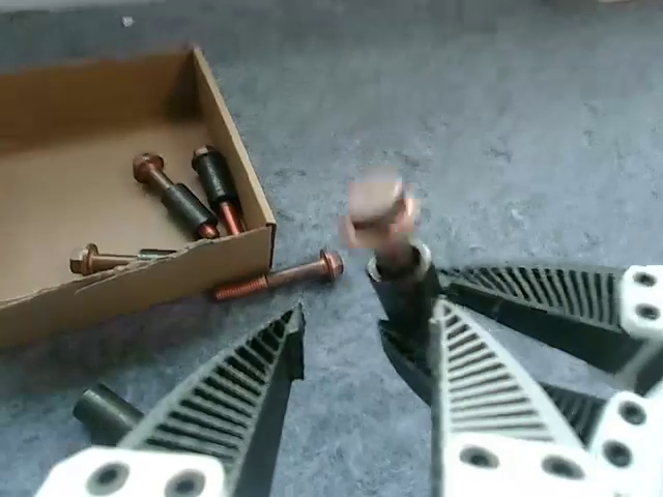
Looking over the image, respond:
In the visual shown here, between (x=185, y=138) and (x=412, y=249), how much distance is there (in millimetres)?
255

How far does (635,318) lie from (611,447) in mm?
36

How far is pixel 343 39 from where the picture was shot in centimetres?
42.2

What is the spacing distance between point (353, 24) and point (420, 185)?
199 millimetres

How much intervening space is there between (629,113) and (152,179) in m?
0.396

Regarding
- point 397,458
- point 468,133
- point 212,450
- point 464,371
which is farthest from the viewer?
point 468,133

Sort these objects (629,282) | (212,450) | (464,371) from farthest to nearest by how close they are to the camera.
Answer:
(629,282)
(464,371)
(212,450)

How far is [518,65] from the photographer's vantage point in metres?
0.430

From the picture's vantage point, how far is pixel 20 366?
0.233 metres

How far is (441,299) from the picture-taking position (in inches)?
5.04

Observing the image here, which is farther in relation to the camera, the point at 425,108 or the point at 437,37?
the point at 437,37

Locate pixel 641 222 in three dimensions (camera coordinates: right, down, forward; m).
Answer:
(0.224, -0.018, 0.338)

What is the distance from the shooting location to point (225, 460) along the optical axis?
0.243 feet

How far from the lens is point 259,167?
0.326m

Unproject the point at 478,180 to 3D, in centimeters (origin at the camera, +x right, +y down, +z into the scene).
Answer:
(10.7, -4.9, 34.2)

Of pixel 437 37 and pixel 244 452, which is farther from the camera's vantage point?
pixel 437 37

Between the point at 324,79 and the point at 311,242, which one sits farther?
the point at 324,79

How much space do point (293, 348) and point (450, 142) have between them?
0.290 meters

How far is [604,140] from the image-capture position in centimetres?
38.4

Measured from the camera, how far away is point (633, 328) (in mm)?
117

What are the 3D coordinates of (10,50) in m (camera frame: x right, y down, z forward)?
(-0.250, -0.154, 0.362)

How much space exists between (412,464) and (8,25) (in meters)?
0.443

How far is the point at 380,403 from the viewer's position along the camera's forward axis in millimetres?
244
